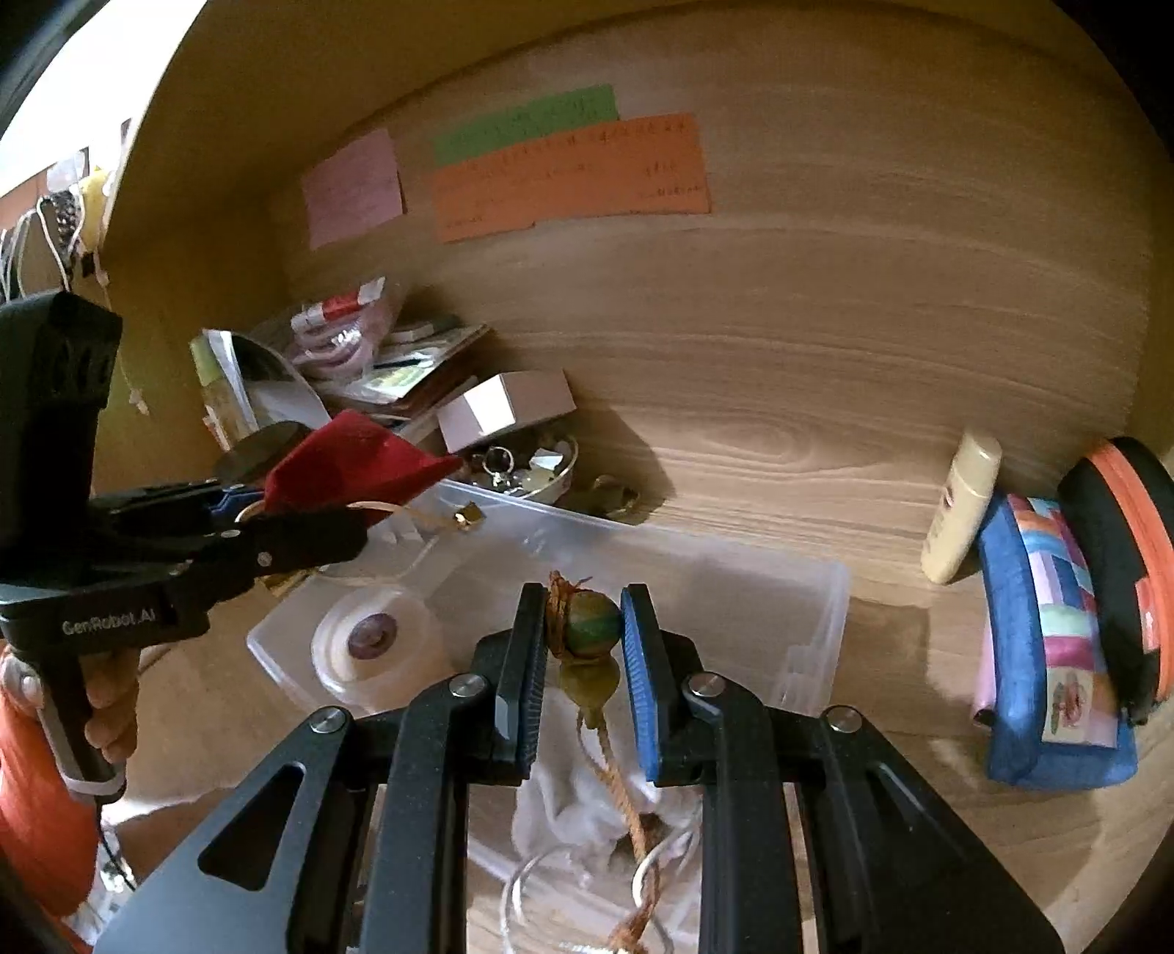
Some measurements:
### Can you estimate how wide the white box located at x=515, y=398 actually is?
Probably around 36 mm.

### Which sits closer to the camera, the white box located at x=515, y=398 or the green bead located at x=593, y=621, in this frame?
The closer one is the green bead.

### what depth is the cream bottle located at x=963, y=508 at
I'd say 192 mm.

### In the real world, how long is the white box located at x=515, y=398?
Roughly 97 mm at its longest.

